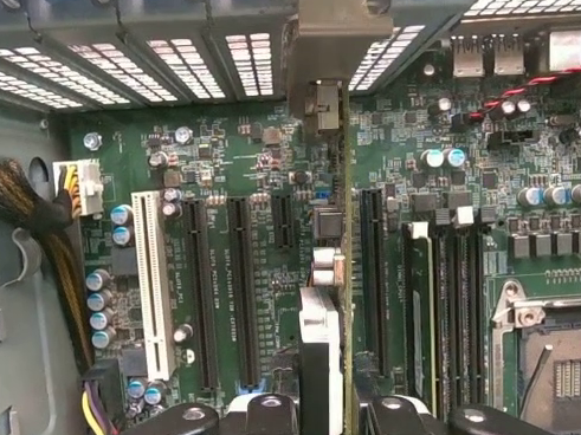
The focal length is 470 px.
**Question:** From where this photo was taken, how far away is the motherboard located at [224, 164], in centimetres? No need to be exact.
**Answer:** 22 cm

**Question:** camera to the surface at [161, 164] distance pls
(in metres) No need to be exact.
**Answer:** 0.21 m

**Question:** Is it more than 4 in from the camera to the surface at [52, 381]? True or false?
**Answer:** True

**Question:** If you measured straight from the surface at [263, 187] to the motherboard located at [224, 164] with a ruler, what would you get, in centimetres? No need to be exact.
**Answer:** 2 cm

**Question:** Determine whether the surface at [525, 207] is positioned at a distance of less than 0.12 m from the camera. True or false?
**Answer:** False

